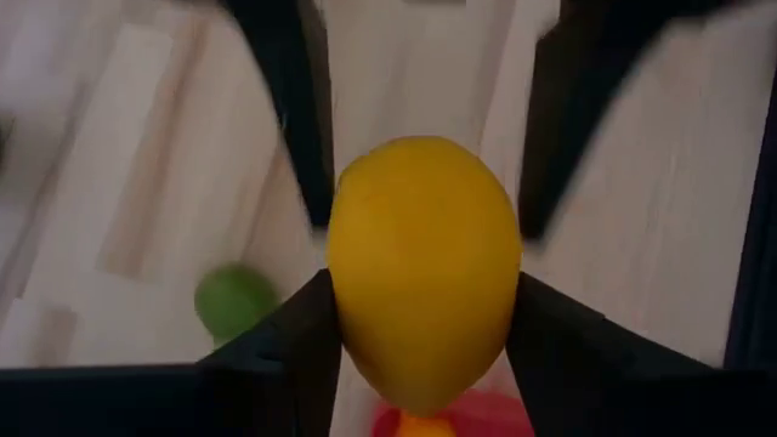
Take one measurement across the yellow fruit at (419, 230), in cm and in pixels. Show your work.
Physical size ≈ 7.4 cm
Edge pixels: (401, 138), (453, 399)
Size in pixels = √((453 - 401)² + (399 - 138)²) = 266 px
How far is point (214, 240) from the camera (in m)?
0.270
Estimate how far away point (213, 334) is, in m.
0.232
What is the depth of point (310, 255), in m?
0.271
